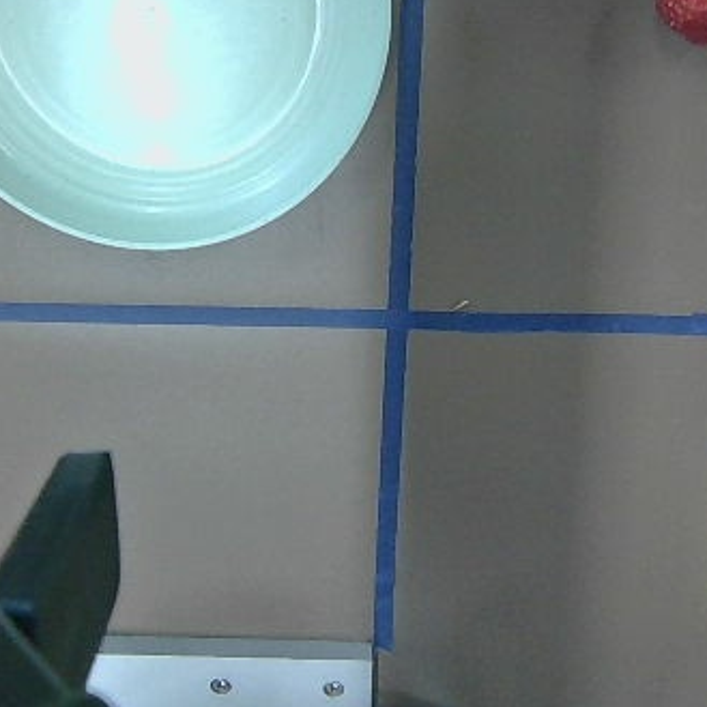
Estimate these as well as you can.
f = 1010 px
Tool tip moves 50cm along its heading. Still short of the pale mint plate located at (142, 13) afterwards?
No.
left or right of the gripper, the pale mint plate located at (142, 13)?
Left.
